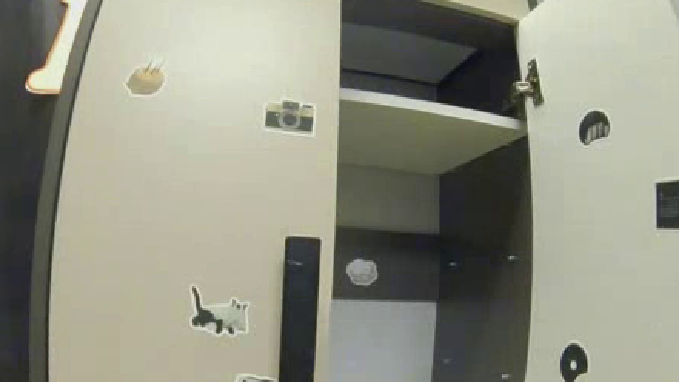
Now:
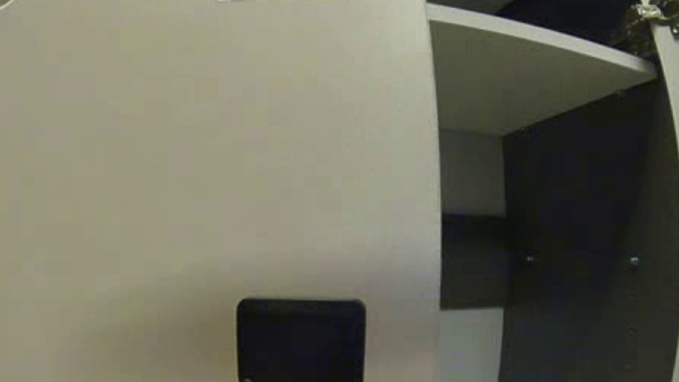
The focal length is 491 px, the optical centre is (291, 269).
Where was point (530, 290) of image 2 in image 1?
[452, 286]
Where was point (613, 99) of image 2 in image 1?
[504, 148]
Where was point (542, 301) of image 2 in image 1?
[460, 293]
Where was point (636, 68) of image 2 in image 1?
[513, 127]
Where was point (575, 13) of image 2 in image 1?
[485, 84]
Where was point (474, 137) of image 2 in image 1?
[422, 177]
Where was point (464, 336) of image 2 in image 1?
[411, 324]
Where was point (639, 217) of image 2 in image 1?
[514, 229]
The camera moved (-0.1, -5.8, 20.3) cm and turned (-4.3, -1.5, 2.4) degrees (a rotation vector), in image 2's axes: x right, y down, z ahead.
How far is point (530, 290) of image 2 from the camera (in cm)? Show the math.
In image 1: (452, 286)
Lens distortion: too large to triangulate
Estimated depth ≈ 48.6 cm
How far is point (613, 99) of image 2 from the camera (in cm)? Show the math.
In image 1: (504, 148)
Lens distortion: too large to triangulate
Estimated depth ≈ 32.4 cm
